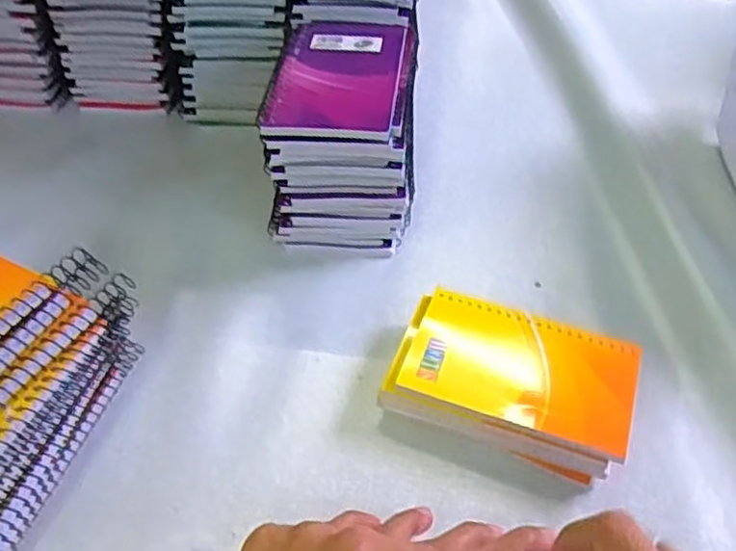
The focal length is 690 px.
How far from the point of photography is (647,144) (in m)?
0.587

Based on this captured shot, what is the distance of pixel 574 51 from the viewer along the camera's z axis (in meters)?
0.711

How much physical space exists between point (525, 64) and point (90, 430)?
1.694ft

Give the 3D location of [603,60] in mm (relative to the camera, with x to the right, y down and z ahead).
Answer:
(239, -219, 703)

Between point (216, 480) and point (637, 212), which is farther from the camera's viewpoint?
point (637, 212)

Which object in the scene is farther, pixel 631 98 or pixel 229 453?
pixel 631 98

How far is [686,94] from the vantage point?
65.5 centimetres

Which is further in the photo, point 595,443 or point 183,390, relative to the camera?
point 183,390

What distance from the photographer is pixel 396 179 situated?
47.9cm

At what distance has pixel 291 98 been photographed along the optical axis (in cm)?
45.1

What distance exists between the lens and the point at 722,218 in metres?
0.534

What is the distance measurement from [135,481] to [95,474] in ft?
0.079

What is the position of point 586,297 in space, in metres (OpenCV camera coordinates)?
(0.152, 0.015, 0.481)

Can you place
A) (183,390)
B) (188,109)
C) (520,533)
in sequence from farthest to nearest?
(188,109), (183,390), (520,533)

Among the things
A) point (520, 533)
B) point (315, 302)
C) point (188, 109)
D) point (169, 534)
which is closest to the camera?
point (520, 533)

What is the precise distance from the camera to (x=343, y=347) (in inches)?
17.91

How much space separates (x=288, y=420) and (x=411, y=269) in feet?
0.490

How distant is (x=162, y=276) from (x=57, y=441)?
0.151 metres

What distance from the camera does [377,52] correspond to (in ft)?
1.623

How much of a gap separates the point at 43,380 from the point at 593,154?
17.84 inches

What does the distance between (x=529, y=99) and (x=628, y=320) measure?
0.878 ft

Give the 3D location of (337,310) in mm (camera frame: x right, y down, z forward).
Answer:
(-21, 24, 476)

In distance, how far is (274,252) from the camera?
1.692ft
